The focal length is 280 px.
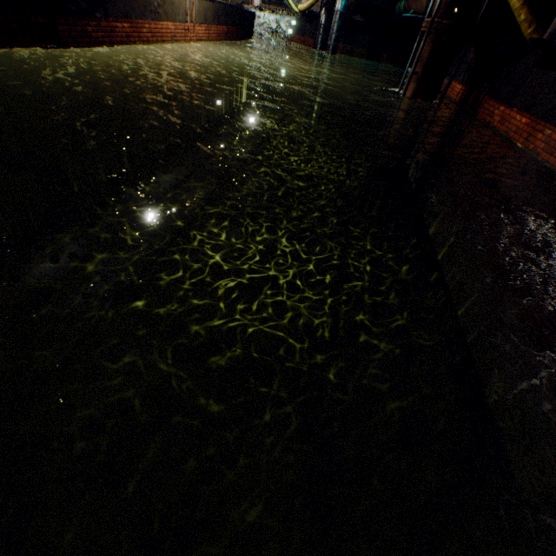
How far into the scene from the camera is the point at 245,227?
9211 mm

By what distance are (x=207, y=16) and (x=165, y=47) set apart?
4.26 metres

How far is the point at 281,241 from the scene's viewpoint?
9.04m

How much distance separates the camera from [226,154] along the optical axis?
12.9m

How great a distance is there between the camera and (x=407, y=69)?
8.62 meters

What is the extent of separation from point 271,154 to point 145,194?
26.3 feet

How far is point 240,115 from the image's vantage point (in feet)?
54.1

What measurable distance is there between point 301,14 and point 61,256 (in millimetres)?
24474

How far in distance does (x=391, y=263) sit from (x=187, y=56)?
10646 millimetres

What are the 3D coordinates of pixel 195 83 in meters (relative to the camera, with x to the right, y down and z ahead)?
(-3.43, -8.03, 11.50)

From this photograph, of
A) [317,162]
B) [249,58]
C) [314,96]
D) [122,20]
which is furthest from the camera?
[314,96]

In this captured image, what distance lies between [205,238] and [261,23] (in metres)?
20.3

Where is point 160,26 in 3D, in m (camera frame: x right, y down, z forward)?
(-3.66, -7.82, 8.65)

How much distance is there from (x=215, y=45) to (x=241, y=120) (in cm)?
413

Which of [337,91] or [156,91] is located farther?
[337,91]

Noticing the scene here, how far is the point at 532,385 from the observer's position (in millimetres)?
4031

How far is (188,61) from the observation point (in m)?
10.7

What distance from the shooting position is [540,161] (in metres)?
4.98

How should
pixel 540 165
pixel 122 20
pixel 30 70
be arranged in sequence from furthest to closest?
1. pixel 122 20
2. pixel 30 70
3. pixel 540 165

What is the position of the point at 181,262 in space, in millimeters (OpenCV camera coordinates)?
(-2624, -412, 7531)

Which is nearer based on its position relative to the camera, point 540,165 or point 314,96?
point 540,165

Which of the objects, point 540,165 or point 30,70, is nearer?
point 540,165

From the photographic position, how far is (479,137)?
7.30 metres
